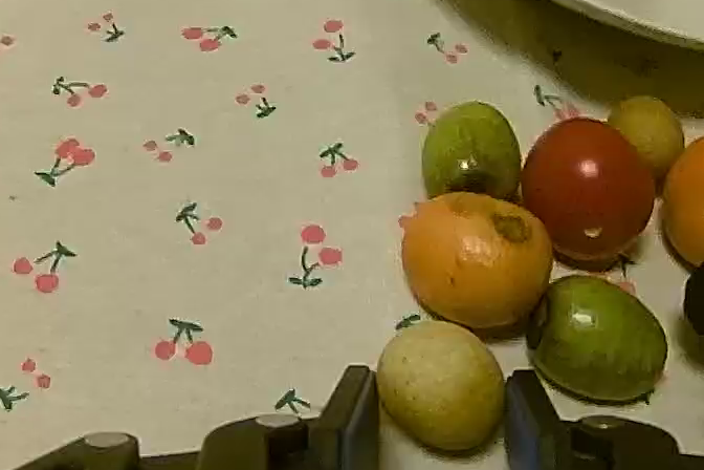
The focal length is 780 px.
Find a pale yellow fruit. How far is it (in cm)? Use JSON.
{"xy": [439, 385], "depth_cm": 15.4}
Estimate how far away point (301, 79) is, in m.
0.238
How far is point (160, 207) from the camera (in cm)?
20.0
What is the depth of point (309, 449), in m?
0.109
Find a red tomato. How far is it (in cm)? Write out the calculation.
Position in the image: (586, 188)
Endpoints: (545, 132), (628, 244)
Span in the image = sqrt((628 - 545)**2 + (244 - 132)**2) = 139 px
True span ~ 3.7 cm
Depth = focal length * true span / span in the image = 780 * 3.7 / 139 = 20.8 cm
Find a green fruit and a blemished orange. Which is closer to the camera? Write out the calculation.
Green fruit: at (470, 149), depth ~ 20.3 cm
Blemished orange: at (476, 261), depth ~ 17.4 cm
Compare the depths: 17.4 < 20.3
Closer: blemished orange
